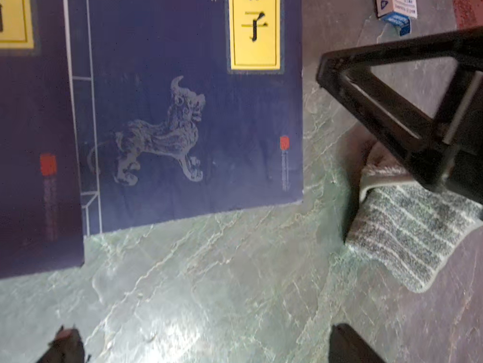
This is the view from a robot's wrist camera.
Operator: left shift needed to align gripper with the cloth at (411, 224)?
Robot: No
Operator: I need the approach-axis distance from the fingertips to the cloth.
Robot: Approx. 144mm.
